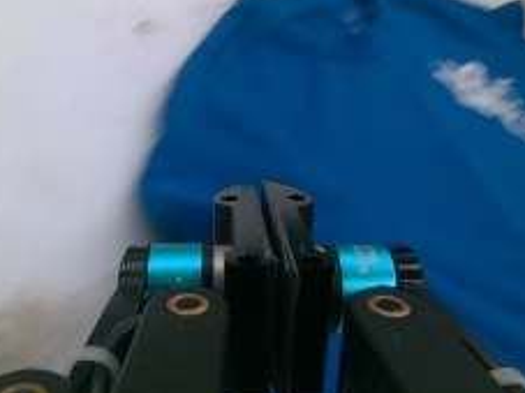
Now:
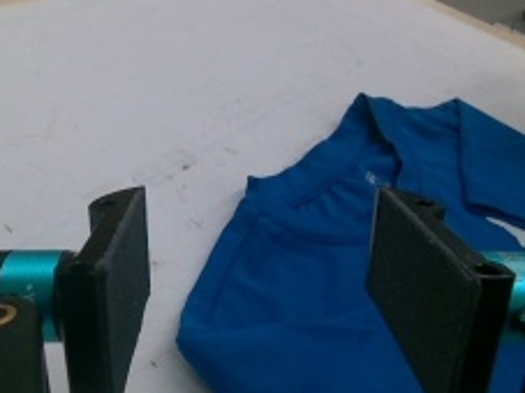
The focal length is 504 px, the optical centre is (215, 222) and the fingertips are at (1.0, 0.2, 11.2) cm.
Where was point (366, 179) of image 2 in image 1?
[345, 18]
